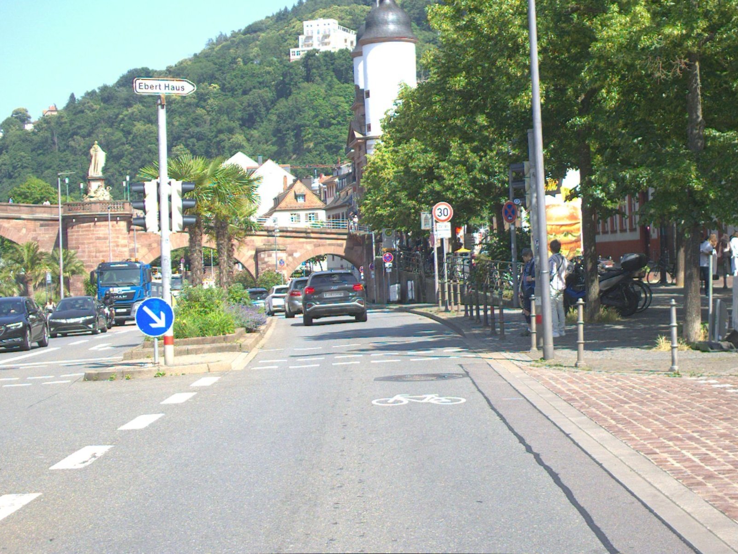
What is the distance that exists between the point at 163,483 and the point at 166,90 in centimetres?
1594

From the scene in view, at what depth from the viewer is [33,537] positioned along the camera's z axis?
8970 millimetres

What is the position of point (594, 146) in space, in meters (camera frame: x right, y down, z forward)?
(4.48, -2.57, 31.35)

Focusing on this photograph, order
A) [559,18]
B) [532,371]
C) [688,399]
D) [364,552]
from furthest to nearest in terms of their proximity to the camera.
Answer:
[559,18], [532,371], [688,399], [364,552]

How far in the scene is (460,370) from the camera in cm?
2167

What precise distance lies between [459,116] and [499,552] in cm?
2345

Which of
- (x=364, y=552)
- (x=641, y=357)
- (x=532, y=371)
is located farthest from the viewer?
(x=641, y=357)

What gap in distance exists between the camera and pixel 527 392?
1797cm

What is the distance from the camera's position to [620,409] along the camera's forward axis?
15463 millimetres

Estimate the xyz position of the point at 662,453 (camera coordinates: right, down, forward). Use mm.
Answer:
(2196, 1313, 11845)

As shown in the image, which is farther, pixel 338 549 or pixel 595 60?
pixel 595 60

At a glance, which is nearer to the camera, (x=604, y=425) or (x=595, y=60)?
(x=604, y=425)

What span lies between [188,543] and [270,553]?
655mm

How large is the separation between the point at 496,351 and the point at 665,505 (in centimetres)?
1669

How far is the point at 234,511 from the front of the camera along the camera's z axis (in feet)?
31.9

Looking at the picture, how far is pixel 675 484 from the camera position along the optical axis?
10224mm

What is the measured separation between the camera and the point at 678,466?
10919 millimetres

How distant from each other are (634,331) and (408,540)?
2110 centimetres

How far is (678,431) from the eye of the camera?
13.1 meters

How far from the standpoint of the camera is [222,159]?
118 feet

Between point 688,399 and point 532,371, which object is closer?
point 688,399

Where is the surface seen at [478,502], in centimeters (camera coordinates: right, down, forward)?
(68, 140, 985)

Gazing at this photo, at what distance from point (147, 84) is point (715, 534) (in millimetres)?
18954
